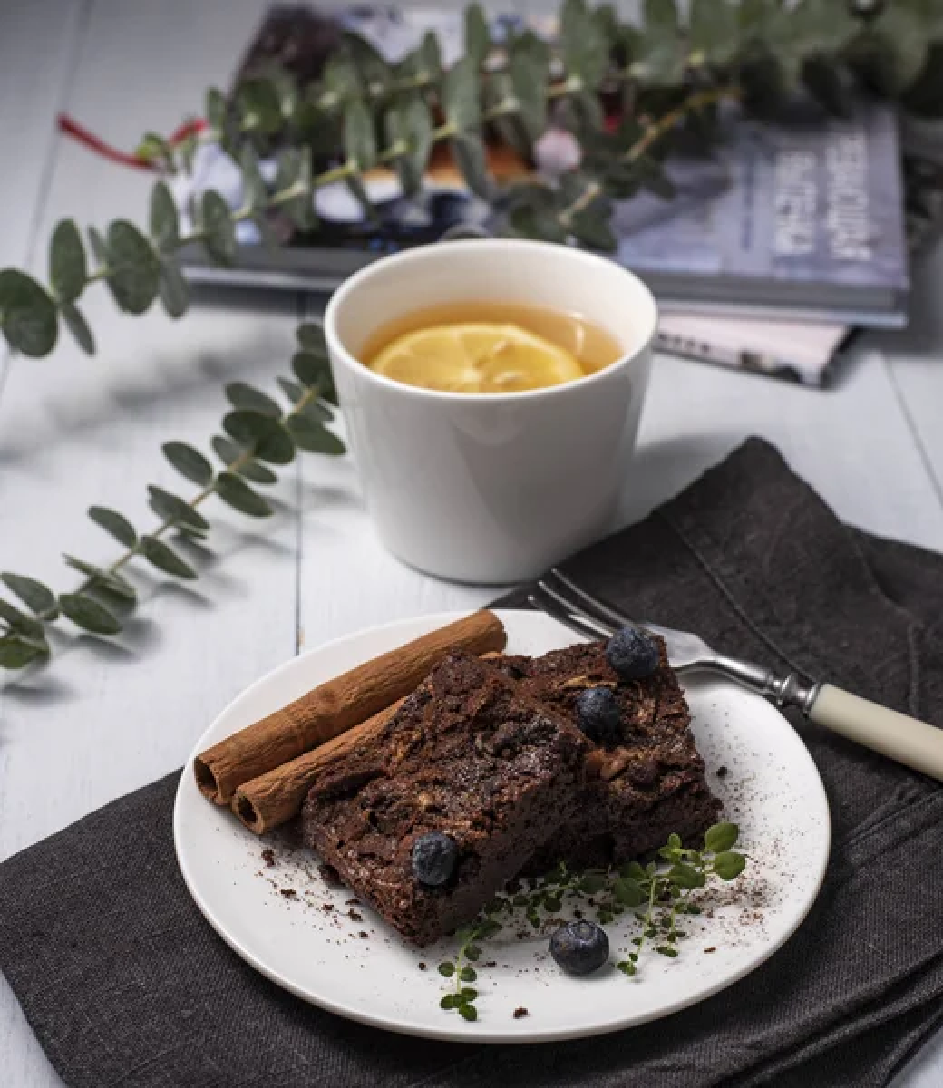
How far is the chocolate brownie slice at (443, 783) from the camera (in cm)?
61.5
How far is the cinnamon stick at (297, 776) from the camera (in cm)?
62.9
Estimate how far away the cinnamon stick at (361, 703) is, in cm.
65.7
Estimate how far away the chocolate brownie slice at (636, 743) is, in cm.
63.0
